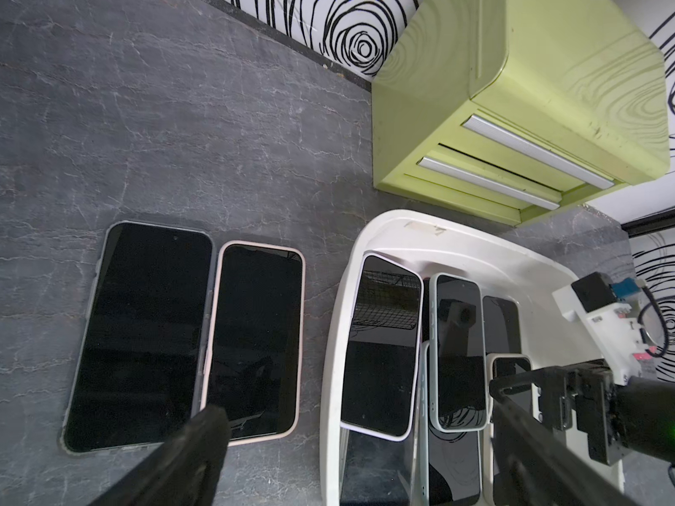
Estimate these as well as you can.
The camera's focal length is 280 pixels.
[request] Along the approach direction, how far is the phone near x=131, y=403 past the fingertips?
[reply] 0.071 m along the approach axis.
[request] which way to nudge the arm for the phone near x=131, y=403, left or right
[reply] The phone near x=131, y=403? left.
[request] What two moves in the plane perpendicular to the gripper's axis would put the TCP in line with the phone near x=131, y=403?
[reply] Shift 0.159 m left and 0.088 m down.
